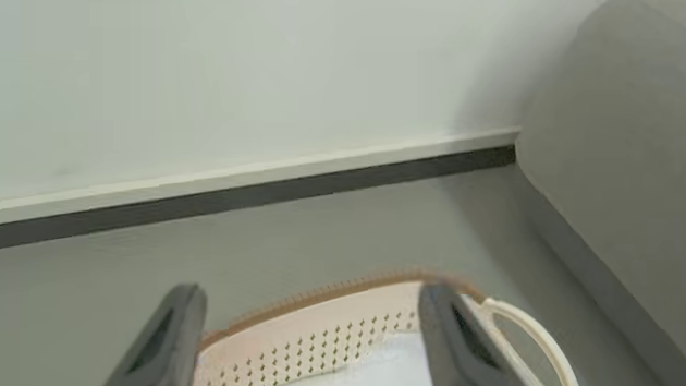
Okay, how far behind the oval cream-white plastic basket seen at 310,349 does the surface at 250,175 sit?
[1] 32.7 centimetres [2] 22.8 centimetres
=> 2
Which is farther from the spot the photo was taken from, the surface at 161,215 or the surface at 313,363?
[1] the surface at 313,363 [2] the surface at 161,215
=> 2
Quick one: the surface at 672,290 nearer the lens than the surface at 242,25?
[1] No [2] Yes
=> 2
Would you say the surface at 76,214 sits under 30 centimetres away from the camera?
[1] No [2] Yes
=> 1
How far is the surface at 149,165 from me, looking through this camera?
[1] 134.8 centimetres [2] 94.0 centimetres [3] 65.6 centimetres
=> 3
